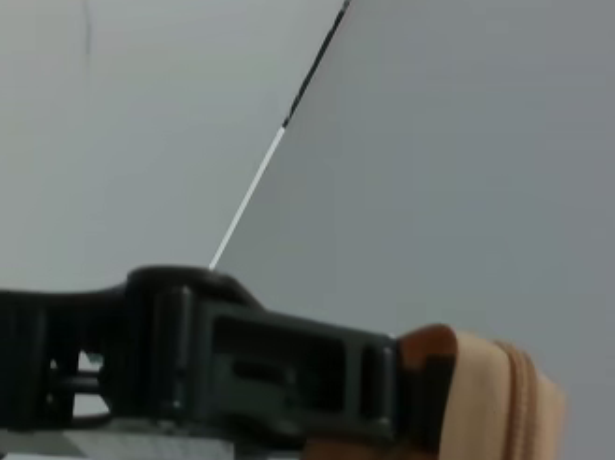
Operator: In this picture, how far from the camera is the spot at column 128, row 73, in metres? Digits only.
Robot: 0.739
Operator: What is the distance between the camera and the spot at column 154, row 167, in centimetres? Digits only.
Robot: 75.8
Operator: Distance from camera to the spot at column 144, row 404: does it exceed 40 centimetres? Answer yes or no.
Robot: no
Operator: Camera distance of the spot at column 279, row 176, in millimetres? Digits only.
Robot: 785
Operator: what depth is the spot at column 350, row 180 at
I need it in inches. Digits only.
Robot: 29.1
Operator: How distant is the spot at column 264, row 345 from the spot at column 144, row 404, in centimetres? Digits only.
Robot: 2.4
